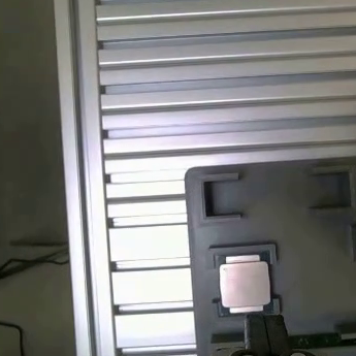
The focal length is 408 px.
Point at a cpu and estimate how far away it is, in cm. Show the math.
Pixel: (245, 284)
Edges: (220, 289), (271, 285)
Apparent span = sqrt((271 - 220)^2 + (289 - 285)^2) = 51 px
Real span: about 4.2 cm
Distance = focal length * real span / apparent span = 408 * 4.2 / 51 = 33.6 cm
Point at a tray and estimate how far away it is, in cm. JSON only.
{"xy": [317, 229], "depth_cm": 35.5}
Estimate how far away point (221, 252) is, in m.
0.347
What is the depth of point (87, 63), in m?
0.359
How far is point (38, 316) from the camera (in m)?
1.208
